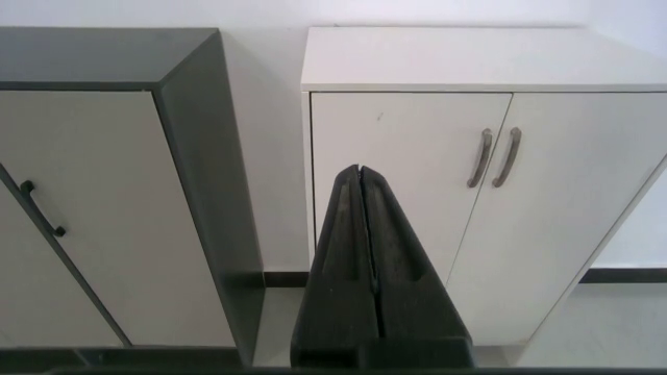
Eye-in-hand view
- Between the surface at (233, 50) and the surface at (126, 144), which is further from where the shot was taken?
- The surface at (233, 50).
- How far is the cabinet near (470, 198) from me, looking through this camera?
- 49.5 centimeters.
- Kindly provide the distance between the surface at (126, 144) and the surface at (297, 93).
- 33.2 centimeters.
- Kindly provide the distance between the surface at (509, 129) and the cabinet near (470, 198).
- 11.3 centimeters.
